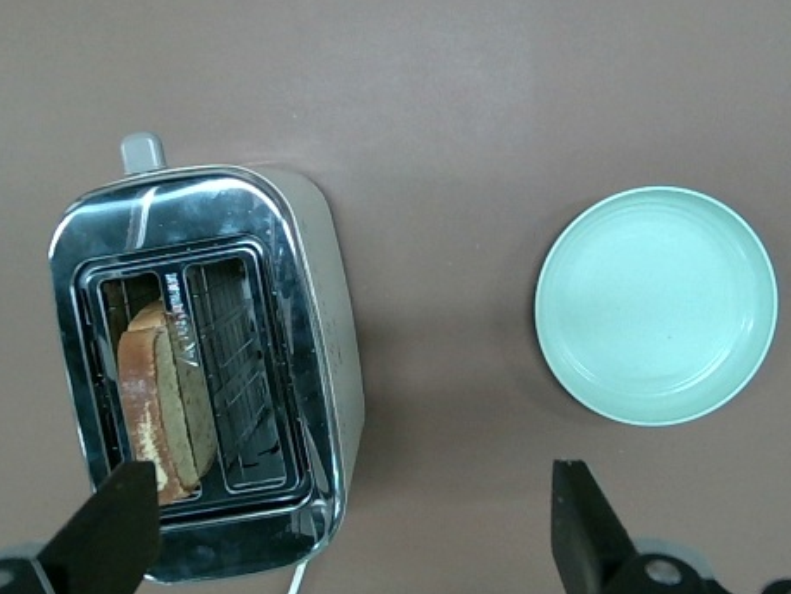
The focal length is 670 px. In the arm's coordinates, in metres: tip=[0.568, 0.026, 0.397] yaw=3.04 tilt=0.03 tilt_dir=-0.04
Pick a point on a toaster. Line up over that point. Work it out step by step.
Toaster: pixel (230, 244)
Going straight down, the gripper lands at: (403, 252)
Gap right in the picture ≈ -0.095 m
Gap up in the picture ≈ 0.031 m
Picture right, in the arm's axes = (cos(yaw), sin(yaw)) = (cos(3.04), sin(3.04)) = (-0.995, 0.101)
Picture up, in the arm's axes = (-sin(yaw), cos(yaw)) = (-0.101, -0.995)
Move = gap right * picture right + gap up * picture up = -0.095 * (-0.995, 0.101) + 0.031 * (-0.101, -0.995) = (0.091, -0.040) m
Goal = tip + move = (0.568, 0.026) + (0.091, -0.040) = (0.659, -0.014) m
Length of the move = sqrt(0.091^2 + (-0.040)^2) = 0.099 m
Already lined up (within 0.02 m)? 0.099 >= 0.02, so no
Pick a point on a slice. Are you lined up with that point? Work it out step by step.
Slice: pixel (164, 399)
Going straight down, the gripper lands at: (403, 252)
Gap right in the picture ≈ -0.124 m
Gap up in the picture ≈ -0.049 m
Picture right, in the arm's axes = (cos(yaw), sin(yaw)) = (cos(3.04), sin(3.04)) = (-0.995, 0.101)
Picture up, in the arm's axes = (-sin(yaw), cos(yaw)) = (-0.101, -0.995)
Move = gap right * picture right + gap up * picture up = -0.124 * (-0.995, 0.101) + (-0.049) * (-0.101, -0.995) = (0.128, 0.036) m
Goal = tip + move = (0.568, 0.026) + (0.128, 0.036) = (0.696, 0.062) m
Length of the move = sqrt(0.128^2 + 0.036^2) = 0.133 m
Lined up (within 0.02 m)? 0.133 >= 0.02, so no
